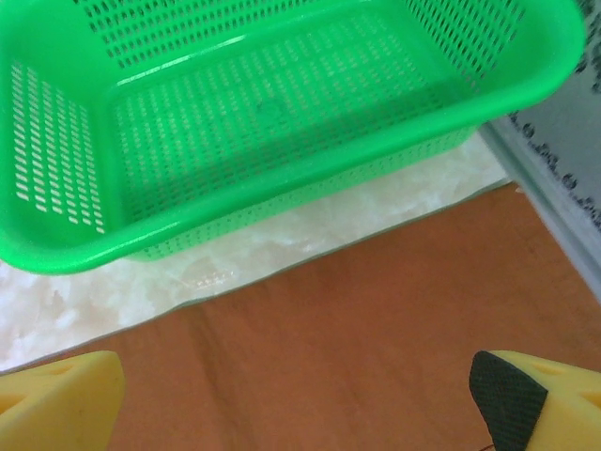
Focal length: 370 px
[request] I'd like the distance from the camera to the spot at pixel (x=318, y=84).
[reply] about 340 mm
[request] what is distance of the spot at pixel (x=549, y=387) to the camera
[reply] about 70 mm
[request] Are the camera and the spot at pixel (x=254, y=279) more than 540 mm apart? Answer yes or no.
[reply] no
[request] I wonder if the spot at pixel (x=431, y=34) is further away from the camera than the spot at pixel (x=526, y=282). Answer yes or no.
[reply] yes
[request] Estimate the distance from the camera to the spot at pixel (x=317, y=343).
[reply] about 254 mm
